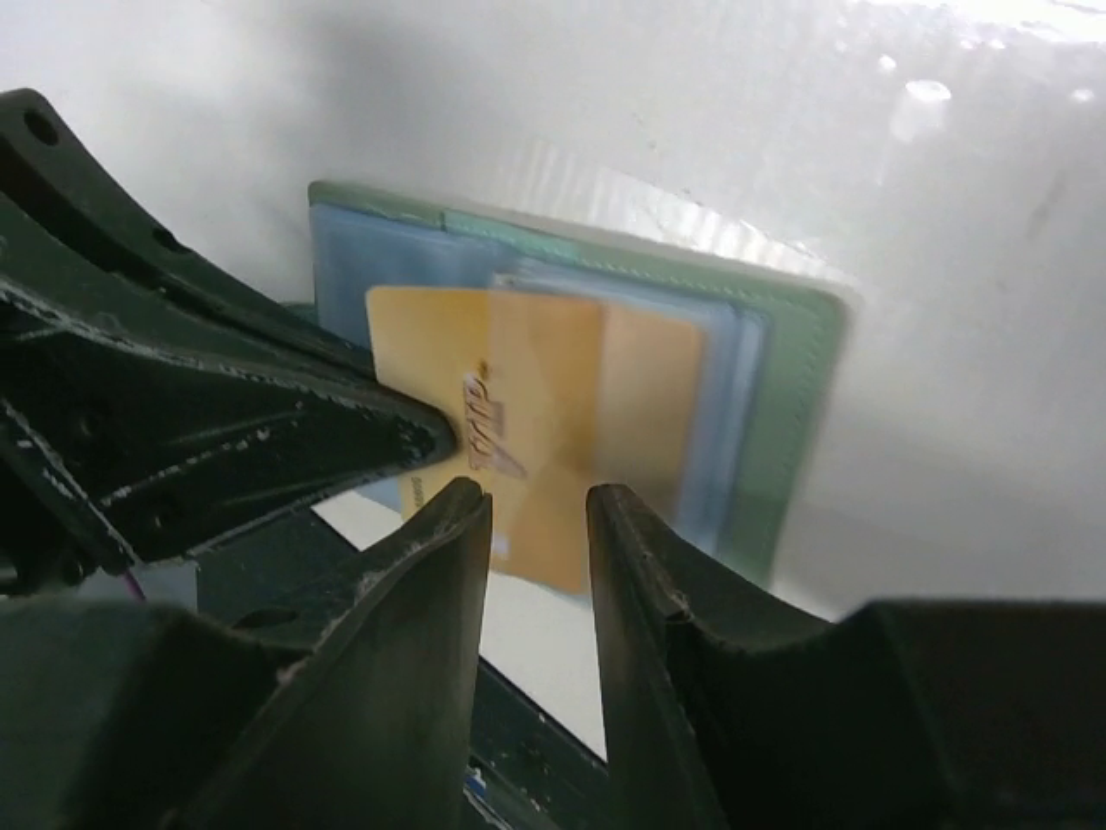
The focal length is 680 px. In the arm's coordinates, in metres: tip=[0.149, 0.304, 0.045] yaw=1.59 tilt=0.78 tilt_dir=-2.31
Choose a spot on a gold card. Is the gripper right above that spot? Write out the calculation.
Gold card: at (565, 393)
Where the gripper would land: (600, 454)
Offset right in the picture ≈ -0.008 m
Offset up in the picture ≈ 0.015 m
Picture right, in the arm's axes = (cos(yaw), sin(yaw)) = (cos(1.59), sin(1.59)) = (-0.019, 1.000)
Picture up, in the arm's axes = (-sin(yaw), cos(yaw)) = (-1.000, -0.019)
Move = offset right * picture right + offset up * picture up = -0.008 * (-0.019, 1.000) + 0.015 * (-1.000, -0.019) = (-0.015, -0.008) m
Target = tip + move = (0.149, 0.304) + (-0.015, -0.008) = (0.134, 0.296) m
Length of the move = sqrt((-0.015)^2 + (-0.008)^2) = 0.017 m
Lined up (within 0.02 m)? 0.017 < 0.02, so yes
